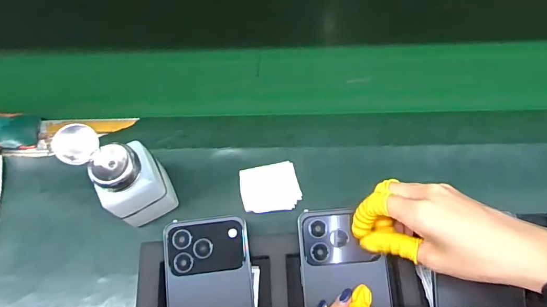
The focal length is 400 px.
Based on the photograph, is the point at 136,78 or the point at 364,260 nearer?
the point at 364,260

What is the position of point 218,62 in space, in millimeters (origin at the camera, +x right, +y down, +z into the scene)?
(-71, -118, 517)

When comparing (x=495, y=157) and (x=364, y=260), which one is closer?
(x=364, y=260)

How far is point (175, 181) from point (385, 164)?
22.4cm

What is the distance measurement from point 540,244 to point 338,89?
0.27 metres

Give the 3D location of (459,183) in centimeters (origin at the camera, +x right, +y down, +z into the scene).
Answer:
(19.2, 3.1, 41.2)

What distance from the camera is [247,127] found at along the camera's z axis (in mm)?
453

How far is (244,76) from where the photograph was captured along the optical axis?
19.57 inches

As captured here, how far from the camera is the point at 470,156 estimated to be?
42.7 cm

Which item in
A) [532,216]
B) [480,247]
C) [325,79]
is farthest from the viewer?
[325,79]

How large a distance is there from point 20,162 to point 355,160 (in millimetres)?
365

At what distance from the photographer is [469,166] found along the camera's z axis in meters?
0.42

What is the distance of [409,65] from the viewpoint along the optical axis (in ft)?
1.56

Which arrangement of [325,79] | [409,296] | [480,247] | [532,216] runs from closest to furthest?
[480,247], [409,296], [532,216], [325,79]

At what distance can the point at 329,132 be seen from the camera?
44.6 cm

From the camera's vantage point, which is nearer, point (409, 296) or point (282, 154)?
point (409, 296)

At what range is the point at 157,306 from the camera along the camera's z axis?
36.0 cm

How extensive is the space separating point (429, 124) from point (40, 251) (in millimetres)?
435

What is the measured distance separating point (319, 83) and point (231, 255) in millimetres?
236

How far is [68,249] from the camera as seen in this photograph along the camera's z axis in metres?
0.42

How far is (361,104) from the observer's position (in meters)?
0.47

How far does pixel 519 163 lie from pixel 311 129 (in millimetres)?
226

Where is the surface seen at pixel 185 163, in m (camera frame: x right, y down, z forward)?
(-0.096, 0.011, 0.437)
